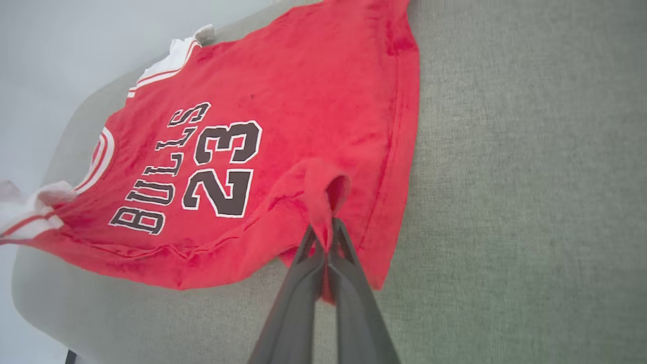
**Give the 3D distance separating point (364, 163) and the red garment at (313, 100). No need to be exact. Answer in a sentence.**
The distance from point (364, 163) to the red garment at (313, 100) is 80 millimetres.

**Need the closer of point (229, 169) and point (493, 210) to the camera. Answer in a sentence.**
Looking at point (229, 169) and point (493, 210), what sits nearer the lens is point (493, 210).

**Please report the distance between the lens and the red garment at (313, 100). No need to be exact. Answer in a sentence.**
From the viewpoint of this photo, the red garment at (313, 100) is 210 millimetres away.

